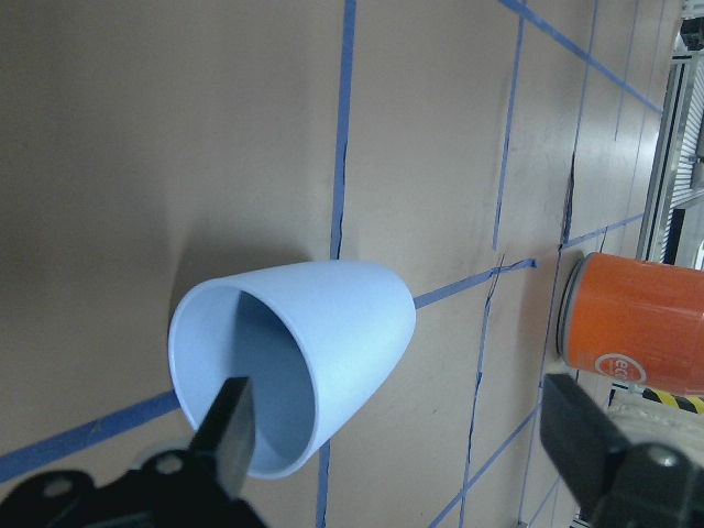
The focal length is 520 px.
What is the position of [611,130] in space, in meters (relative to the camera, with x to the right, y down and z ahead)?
(0.385, -0.203, 0.792)

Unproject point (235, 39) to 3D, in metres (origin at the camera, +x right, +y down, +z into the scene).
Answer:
(-0.053, -0.095, 0.219)

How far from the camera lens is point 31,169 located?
16.5 cm

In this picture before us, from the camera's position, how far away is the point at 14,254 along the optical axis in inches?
6.51

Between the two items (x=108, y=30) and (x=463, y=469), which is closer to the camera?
(x=108, y=30)

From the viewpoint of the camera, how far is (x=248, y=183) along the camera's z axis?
0.24m

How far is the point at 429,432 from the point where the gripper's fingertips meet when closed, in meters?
0.32

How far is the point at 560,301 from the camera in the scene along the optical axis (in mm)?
733

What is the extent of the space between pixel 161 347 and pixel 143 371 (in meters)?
0.01

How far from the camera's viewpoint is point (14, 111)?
0.16 meters

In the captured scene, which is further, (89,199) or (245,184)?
(245,184)

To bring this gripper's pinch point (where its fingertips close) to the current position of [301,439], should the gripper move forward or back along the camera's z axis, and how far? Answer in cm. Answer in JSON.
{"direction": "forward", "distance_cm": 5.1}

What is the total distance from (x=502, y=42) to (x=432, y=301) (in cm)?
22.4

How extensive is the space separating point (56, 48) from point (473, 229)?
0.35m

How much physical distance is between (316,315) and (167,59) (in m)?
0.11

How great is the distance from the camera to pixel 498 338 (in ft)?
1.81

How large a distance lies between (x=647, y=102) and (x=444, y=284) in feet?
2.72

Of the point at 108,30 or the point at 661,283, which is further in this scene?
the point at 661,283

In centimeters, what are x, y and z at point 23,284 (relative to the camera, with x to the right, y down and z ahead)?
(-11.1, 0.7, 16.9)

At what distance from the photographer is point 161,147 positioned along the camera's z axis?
7.87 inches

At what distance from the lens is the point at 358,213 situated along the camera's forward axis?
309 millimetres

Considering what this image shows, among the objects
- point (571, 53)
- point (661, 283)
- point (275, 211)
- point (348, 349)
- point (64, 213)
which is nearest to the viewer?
point (64, 213)

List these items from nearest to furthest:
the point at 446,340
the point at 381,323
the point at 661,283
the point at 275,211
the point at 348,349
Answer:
the point at 348,349, the point at 381,323, the point at 275,211, the point at 446,340, the point at 661,283

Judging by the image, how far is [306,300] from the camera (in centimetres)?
19.6

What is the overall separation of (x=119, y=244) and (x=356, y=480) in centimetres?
25.0

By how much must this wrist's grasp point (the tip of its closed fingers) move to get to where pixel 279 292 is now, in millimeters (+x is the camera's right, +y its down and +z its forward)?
(-42, -27, 32)

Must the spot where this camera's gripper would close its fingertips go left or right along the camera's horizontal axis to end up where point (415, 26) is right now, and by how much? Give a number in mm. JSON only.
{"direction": "right", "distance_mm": 23}
